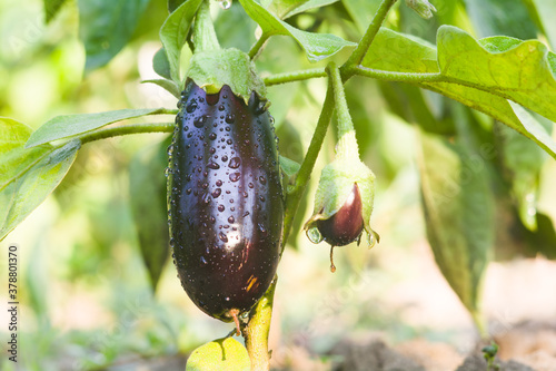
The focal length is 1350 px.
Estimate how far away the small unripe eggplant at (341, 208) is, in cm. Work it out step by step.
Edge pixels: (334, 160), (334, 271)
Physical size ≈ 6.2 cm
Apparent size = 271 - 160 = 111 px
Depth = focal length · physical size / apparent size = 1350 · 6.2 / 111 = 75.4 cm
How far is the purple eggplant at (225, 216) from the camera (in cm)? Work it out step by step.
Edge pixels: (225, 86), (225, 321)
Physical size ≈ 13.3 cm
Apparent size = 321 - 86 = 235 px
Depth = focal length · physical size / apparent size = 1350 · 13.3 / 235 = 76.4 cm
